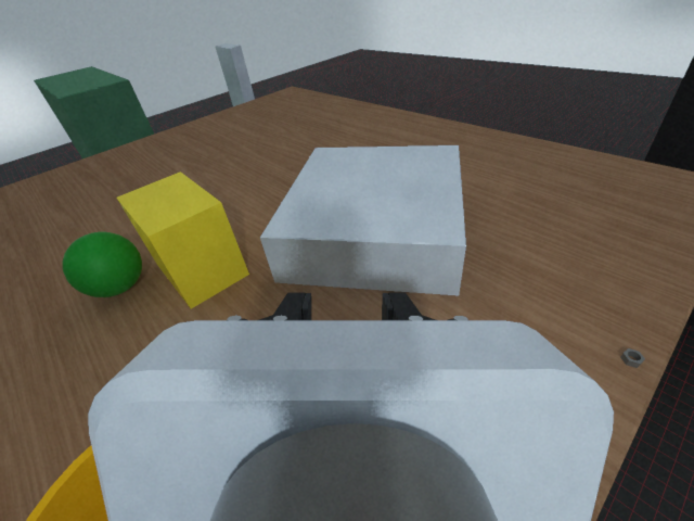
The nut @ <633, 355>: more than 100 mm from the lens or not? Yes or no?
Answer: yes
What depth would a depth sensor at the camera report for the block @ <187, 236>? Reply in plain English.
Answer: The block @ <187, 236> is at a depth of 264 mm.
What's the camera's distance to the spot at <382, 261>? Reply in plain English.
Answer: Along the camera's viewing axis, the spot at <382, 261> is 266 mm out.
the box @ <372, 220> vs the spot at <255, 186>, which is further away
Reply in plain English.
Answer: Comparing the box @ <372, 220> with the spot at <255, 186>, the object at greater depth is the spot at <255, 186>.
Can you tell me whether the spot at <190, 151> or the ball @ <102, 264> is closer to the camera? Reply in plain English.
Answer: When the spot at <190, 151> and the ball @ <102, 264> are compared by distance to the camera, the closer is the ball @ <102, 264>.
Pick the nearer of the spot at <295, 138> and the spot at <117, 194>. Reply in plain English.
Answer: Out of the spot at <295, 138> and the spot at <117, 194>, closest to the camera is the spot at <117, 194>.
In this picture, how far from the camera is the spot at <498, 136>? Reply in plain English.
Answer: The distance between the lens and the spot at <498, 136> is 483 mm.
